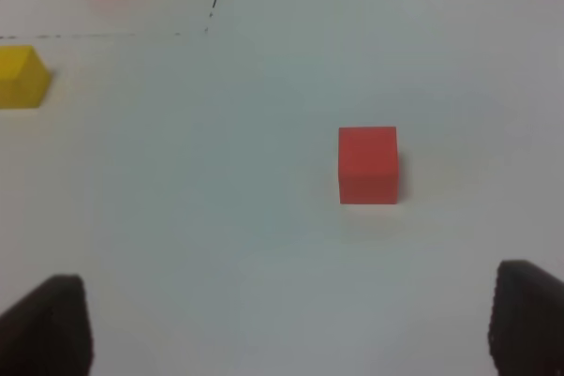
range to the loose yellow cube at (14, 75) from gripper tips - 436 millimeters.
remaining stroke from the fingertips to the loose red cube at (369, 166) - 249 millimeters.
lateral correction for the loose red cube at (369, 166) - Right.
